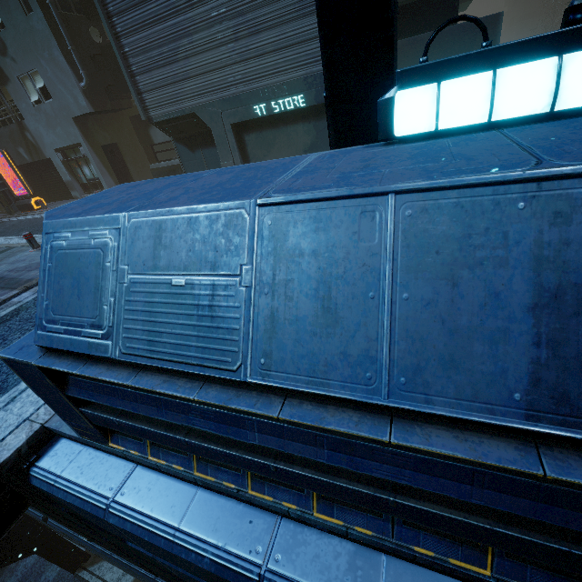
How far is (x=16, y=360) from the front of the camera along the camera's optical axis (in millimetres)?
2232

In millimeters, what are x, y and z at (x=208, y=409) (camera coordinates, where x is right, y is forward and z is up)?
(-495, 1751, -714)

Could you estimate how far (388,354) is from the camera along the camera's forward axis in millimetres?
1211

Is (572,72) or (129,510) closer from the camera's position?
(572,72)

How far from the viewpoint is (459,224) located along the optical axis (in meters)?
1.14

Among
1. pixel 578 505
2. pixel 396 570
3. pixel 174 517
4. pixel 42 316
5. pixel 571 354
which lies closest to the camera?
pixel 571 354

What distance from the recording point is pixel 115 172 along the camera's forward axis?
17.8 m

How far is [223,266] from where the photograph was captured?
155 cm

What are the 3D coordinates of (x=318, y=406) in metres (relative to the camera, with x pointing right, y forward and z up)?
(0.13, 1.37, -0.55)

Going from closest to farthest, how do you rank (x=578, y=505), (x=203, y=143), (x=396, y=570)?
(x=578, y=505) → (x=396, y=570) → (x=203, y=143)

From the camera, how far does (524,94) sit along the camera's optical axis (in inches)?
64.1

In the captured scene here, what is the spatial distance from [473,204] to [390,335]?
600mm

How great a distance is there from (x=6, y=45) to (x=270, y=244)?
22.2 meters

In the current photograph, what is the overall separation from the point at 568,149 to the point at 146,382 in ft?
7.68

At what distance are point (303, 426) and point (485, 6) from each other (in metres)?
107

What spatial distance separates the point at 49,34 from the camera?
1321 centimetres

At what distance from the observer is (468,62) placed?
1.67 meters

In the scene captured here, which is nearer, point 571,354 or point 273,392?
point 571,354

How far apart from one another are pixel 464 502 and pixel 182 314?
5.66ft

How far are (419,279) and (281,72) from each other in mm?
11277

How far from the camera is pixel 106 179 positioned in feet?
56.5

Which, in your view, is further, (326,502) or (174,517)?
(174,517)

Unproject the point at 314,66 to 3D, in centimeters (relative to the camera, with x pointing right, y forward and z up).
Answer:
(75, 936, 721)
